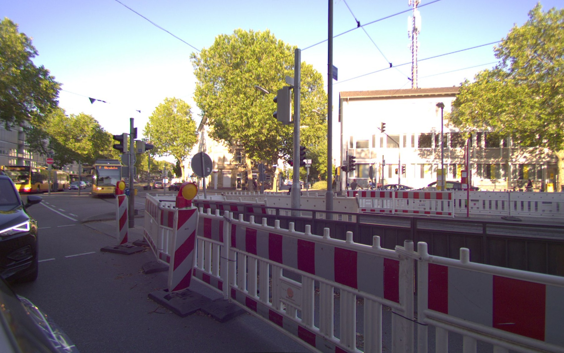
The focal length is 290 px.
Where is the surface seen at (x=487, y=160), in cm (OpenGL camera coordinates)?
(2506, 170, -3496)

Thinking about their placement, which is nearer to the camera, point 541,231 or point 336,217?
point 336,217

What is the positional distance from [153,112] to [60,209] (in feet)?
184

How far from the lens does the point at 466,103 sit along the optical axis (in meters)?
26.4

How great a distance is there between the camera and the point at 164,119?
58.2 m

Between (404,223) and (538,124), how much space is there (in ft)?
73.7

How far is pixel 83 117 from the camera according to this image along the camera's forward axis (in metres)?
65.7

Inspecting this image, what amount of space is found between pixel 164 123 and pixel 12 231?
5885cm

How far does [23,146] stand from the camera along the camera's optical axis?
6449cm

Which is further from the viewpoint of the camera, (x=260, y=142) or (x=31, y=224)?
(x=260, y=142)

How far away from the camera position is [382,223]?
33.7ft

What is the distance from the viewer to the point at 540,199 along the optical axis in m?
10.5

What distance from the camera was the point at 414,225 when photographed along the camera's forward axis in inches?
384

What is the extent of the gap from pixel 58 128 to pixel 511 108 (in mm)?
76478

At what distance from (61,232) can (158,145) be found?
55.0 metres

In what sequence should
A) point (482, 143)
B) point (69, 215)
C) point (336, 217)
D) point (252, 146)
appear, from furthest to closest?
point (252, 146) > point (482, 143) > point (69, 215) > point (336, 217)

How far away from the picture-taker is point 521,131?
1193 inches

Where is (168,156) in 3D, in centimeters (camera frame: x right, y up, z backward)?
(-2400, 398, -6442)

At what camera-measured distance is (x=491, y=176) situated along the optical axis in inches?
1392

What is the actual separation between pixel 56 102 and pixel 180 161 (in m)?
29.5

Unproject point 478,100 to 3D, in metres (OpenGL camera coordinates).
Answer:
(17.85, 6.42, -25.98)

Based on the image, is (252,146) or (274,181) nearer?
(252,146)

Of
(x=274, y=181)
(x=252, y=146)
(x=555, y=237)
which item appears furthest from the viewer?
(x=274, y=181)
